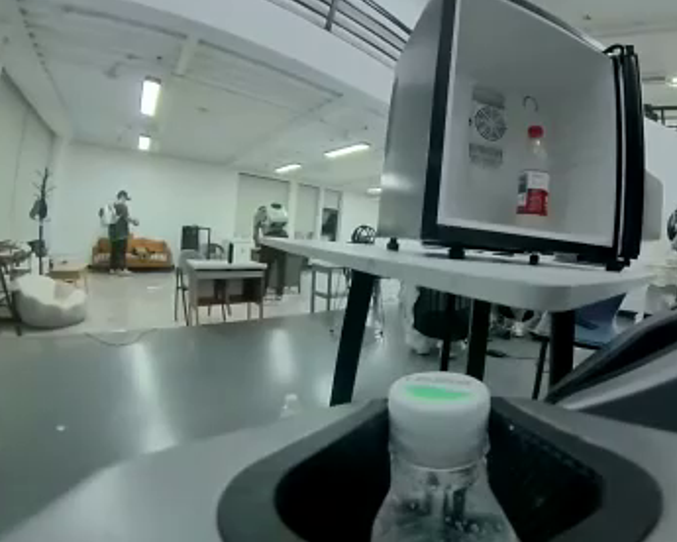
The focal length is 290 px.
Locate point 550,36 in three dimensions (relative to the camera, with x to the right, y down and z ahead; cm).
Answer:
(38.9, -49.0, 39.2)

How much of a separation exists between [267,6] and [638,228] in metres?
3.623

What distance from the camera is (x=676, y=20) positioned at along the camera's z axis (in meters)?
2.140

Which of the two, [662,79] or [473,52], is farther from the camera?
[662,79]

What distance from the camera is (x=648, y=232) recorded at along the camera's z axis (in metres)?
0.381

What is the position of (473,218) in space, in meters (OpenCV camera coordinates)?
(0.310, -0.124, 0.633)

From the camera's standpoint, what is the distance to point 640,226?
368mm

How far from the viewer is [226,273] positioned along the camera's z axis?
2773mm

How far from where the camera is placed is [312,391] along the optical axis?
5.422 feet

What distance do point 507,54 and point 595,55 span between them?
0.673 feet

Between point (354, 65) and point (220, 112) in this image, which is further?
point (220, 112)

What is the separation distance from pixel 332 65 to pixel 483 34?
3.209 metres

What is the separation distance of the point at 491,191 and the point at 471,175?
6.3cm

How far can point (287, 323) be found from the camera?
3.002 metres

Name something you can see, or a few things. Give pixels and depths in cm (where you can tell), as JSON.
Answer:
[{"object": "open fridge", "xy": [524, 124]}, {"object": "person", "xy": [118, 228]}, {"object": "white table", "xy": [487, 275]}, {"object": "red-labelled bottle", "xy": [532, 175], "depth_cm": 49.9}]

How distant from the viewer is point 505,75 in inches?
21.78

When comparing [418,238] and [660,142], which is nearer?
[418,238]

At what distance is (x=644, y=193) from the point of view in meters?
0.366
